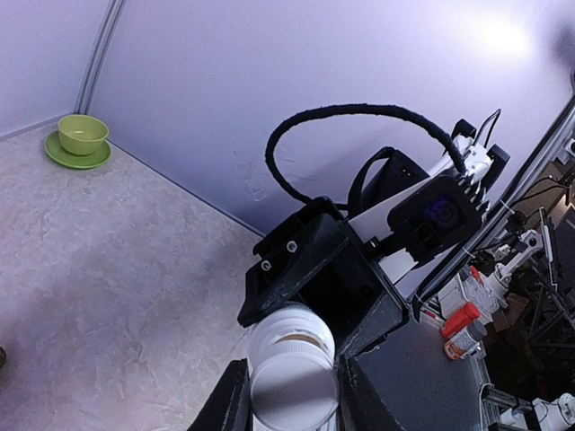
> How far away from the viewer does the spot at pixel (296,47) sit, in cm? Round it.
58 centimeters
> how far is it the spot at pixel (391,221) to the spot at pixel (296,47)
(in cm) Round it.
54 centimeters
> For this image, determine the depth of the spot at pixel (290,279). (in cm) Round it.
14 centimeters
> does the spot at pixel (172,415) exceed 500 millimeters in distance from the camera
no
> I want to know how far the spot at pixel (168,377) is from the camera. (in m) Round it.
0.34 meters
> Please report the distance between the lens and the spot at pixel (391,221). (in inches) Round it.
7 inches
